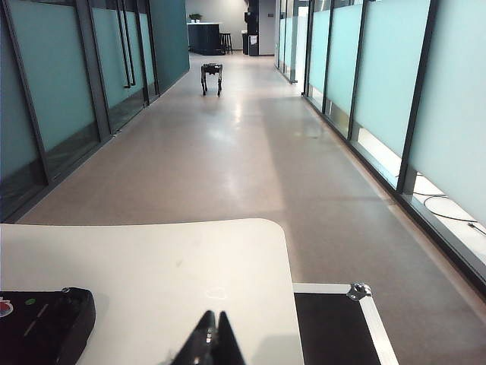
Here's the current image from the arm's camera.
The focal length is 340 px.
### gripper-frame offset to the remote control at (42, 327) (cm)? A rough figure will do. Digits only. Positive means right and up and forward.
[-21, -23, +16]

